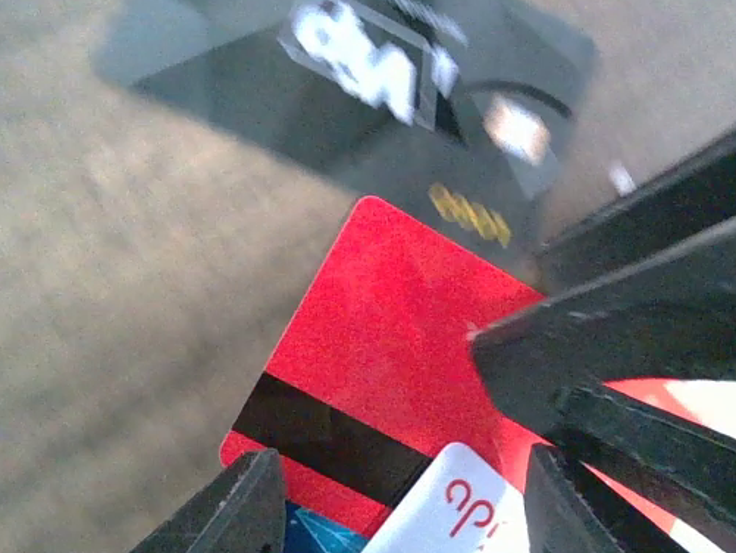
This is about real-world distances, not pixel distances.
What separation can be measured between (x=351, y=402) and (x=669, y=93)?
9.4 cm

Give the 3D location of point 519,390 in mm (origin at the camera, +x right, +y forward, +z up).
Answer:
(23, 87, -17)

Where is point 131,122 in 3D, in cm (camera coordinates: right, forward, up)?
(-4.1, 10.1, 2.6)

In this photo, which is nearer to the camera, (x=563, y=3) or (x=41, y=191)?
(x=41, y=191)

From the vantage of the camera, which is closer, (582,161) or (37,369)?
(37,369)

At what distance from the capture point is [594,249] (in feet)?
0.33

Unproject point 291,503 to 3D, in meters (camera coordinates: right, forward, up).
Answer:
(-0.013, 0.097, -0.038)

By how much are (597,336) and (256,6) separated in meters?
0.08

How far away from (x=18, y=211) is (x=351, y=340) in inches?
2.31

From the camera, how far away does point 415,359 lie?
4.09 inches

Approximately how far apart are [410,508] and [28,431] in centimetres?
6.3

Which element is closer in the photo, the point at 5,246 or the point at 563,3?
the point at 5,246

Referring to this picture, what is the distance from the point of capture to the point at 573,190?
0.375 feet

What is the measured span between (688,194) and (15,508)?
11.3 centimetres

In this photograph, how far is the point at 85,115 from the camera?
100mm

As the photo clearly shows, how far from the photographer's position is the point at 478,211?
110mm

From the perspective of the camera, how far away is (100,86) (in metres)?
0.10

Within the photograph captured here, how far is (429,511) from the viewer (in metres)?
0.10

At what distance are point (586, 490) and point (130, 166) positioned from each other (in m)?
0.09

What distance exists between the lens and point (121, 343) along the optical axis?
9.7cm

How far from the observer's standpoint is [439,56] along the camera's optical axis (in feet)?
0.37
